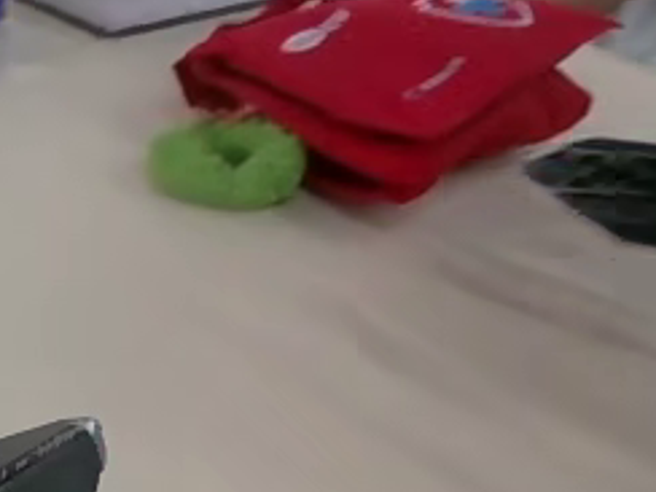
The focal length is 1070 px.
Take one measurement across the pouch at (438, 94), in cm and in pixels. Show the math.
Actual size ≈ 21.4 cm
Edges: (184, 94), (587, 94)
Size in pixels = 587 - 184 = 403 px
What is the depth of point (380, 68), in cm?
49.7
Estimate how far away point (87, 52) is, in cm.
60.3
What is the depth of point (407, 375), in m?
0.379
